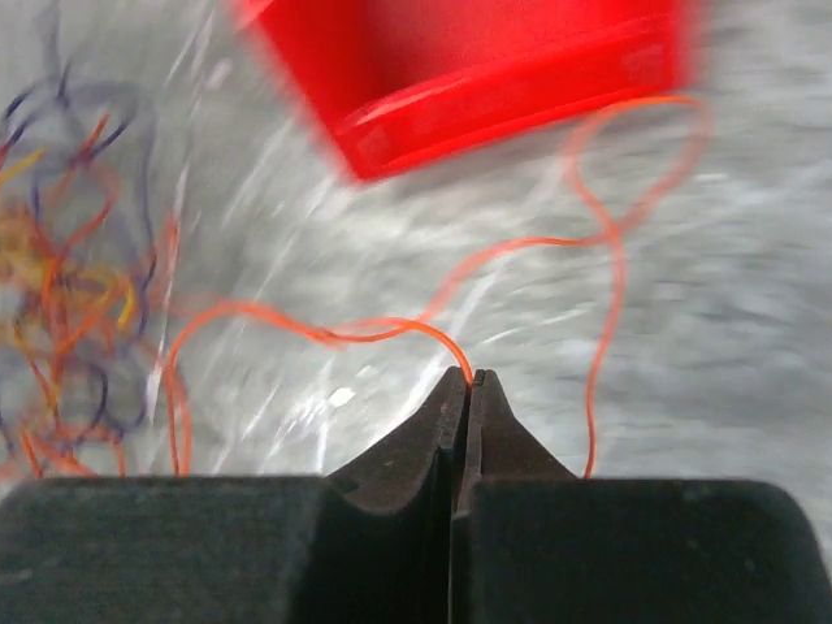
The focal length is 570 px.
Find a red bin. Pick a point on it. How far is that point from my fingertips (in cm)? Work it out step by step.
Where the fingertips would meet: at (470, 380), depth ~ 14.9 cm
Red bin: at (403, 59), depth ~ 22.1 cm
Forward = object depth - fingertip depth = 22.1 - 14.9 = 7.2 cm
Right of the fingertips ~ -2.9 cm
Down from the fingertips ~ -11.7 cm
Straight-line distance = sqrt(forward**2 + right**2 + down**2) = sqrt(7.2**2 + (-2.9)**2 + (-11.7)**2) = 14.0 cm
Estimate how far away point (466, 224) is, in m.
0.226
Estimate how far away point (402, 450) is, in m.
0.089
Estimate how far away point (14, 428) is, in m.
0.258
